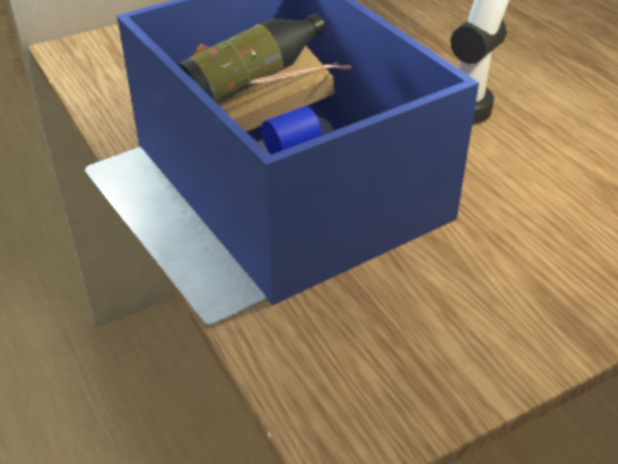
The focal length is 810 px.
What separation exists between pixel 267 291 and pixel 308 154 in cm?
20.4

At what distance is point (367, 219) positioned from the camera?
1.02 meters

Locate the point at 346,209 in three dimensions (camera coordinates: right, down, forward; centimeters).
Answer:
(4.5, -2.8, 98.4)

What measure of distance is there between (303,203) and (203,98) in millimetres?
174

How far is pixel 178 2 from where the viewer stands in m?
1.14

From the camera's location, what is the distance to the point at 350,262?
105.2 centimetres

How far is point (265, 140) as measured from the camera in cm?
106.0

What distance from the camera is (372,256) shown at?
3.513 ft

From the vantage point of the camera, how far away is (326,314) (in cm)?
100.2

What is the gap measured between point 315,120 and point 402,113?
14.2 centimetres

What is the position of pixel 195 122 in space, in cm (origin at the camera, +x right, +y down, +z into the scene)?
(-13.9, -13.5, 100.4)

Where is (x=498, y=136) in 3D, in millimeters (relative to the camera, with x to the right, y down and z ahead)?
(299, -151, 1283)

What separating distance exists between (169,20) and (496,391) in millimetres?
672

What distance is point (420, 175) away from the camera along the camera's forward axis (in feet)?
3.38

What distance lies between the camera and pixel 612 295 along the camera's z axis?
1026 mm

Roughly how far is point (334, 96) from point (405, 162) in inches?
12.50

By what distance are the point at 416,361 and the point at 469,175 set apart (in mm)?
368

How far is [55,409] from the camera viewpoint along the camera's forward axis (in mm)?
1824
